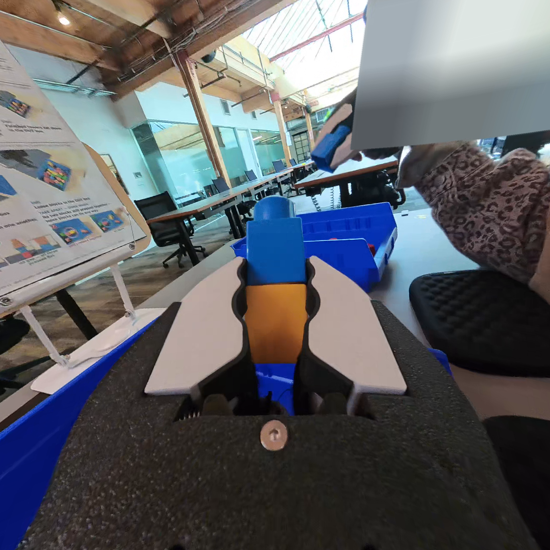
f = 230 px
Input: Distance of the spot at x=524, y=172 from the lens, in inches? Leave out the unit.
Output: 11.1
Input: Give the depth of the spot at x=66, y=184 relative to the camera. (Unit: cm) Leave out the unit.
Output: 39.7
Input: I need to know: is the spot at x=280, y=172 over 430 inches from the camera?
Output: No.
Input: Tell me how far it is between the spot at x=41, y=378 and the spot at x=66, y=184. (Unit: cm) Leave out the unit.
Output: 33.9
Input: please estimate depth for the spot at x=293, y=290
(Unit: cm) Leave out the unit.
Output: 11.6
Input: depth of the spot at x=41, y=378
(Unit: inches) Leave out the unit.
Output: 15.8
